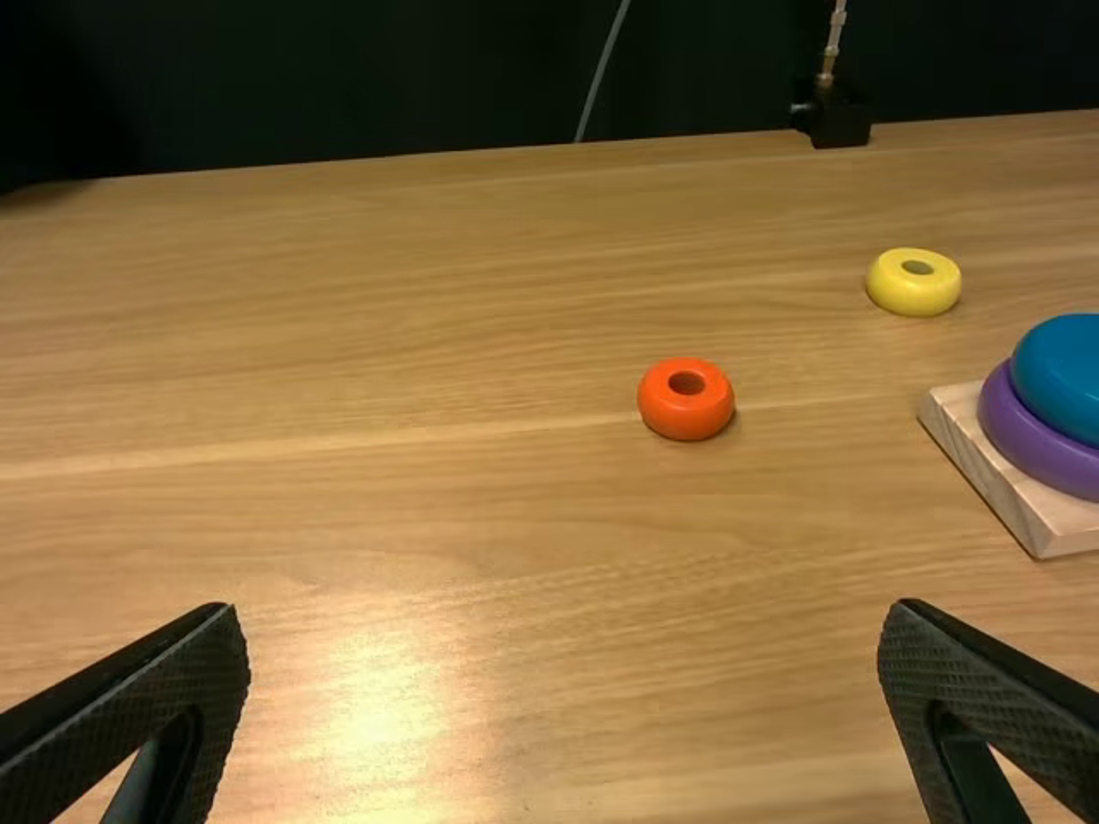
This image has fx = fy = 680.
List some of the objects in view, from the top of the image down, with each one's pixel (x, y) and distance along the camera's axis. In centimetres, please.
- black metal clamp: [828, 109], 53.4 cm
- yellow ring: [904, 280], 36.1 cm
- blue ring: [1055, 368], 23.9 cm
- orange ring: [689, 399], 29.4 cm
- purple ring: [1053, 459], 24.1 cm
- wooden square base: [1048, 522], 23.9 cm

